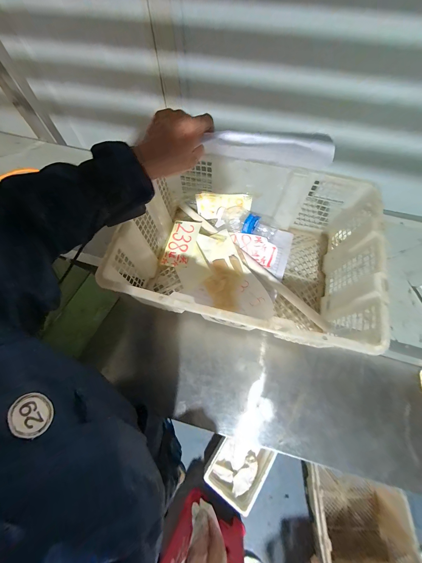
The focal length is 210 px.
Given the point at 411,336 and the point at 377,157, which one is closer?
the point at 411,336

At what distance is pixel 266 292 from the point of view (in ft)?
1.590

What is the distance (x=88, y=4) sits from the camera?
0.465 metres

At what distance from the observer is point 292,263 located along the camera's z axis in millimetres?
533

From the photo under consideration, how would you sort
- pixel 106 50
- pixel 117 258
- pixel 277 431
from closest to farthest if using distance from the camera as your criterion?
pixel 117 258 < pixel 277 431 < pixel 106 50

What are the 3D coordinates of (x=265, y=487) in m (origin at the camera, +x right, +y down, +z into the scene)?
(0.258, 0.976, 1.018)

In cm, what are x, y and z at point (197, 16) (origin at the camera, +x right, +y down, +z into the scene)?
(-2.7, -54.5, 44.1)

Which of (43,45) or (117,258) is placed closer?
(117,258)

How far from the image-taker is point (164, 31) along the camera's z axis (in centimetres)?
47.3

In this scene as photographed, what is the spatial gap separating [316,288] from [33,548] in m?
0.545

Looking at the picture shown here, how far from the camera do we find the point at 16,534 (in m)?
0.119

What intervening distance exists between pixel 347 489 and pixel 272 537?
391mm

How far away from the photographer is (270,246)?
1.704ft

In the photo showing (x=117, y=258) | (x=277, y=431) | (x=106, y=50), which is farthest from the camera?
(x=106, y=50)

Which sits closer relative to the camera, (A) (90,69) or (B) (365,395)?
(B) (365,395)

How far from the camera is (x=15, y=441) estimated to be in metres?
0.147

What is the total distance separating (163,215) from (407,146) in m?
0.635

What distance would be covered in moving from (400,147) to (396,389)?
593mm

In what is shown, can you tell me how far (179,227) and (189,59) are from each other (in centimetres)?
39.7

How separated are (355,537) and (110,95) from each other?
180.8 cm

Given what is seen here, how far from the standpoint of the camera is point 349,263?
44.7cm

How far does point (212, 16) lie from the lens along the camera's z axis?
1.431 feet

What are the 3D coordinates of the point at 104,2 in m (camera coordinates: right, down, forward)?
(-0.227, -0.597, 0.459)
